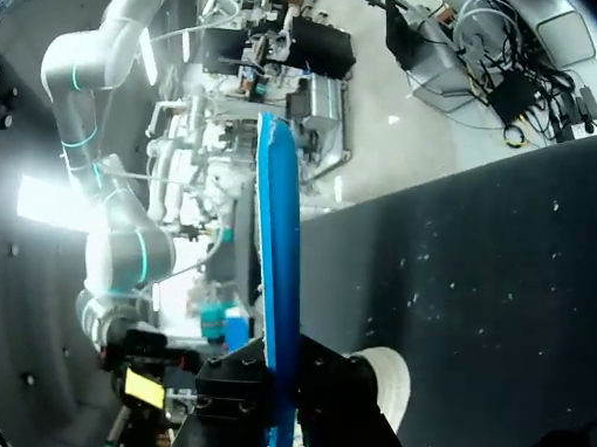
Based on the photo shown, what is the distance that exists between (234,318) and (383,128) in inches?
60.04

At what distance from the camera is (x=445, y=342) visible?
0.512 ft

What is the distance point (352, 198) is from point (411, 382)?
160.5cm

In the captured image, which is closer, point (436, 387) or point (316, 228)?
point (436, 387)

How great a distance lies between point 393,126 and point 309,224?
3.799 ft

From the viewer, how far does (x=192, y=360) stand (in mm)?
260

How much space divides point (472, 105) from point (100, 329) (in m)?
1.214

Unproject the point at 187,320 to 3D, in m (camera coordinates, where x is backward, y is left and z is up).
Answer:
(-5.307, 2.721, -2.328)

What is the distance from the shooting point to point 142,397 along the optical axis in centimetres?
13.4

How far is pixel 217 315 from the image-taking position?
6.054 feet

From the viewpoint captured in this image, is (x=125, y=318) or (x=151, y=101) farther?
(x=151, y=101)

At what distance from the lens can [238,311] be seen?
1.608m

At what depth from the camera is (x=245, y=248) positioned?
1.434 m

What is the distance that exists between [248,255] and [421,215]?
1.147m

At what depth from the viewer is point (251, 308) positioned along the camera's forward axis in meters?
1.383

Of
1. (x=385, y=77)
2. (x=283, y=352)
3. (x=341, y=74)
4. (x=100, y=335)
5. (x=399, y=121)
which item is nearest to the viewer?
(x=283, y=352)

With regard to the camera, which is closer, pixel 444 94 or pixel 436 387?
pixel 436 387

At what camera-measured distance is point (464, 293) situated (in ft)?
0.492

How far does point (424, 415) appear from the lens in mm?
148

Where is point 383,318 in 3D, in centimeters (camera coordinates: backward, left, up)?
(-23.8, -9.1, -9.9)

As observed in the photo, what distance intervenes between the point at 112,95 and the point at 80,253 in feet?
9.541

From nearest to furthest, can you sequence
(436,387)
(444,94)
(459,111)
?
(436,387) → (444,94) → (459,111)

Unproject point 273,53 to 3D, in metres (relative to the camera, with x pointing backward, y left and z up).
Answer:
(-1.790, 0.197, 1.510)
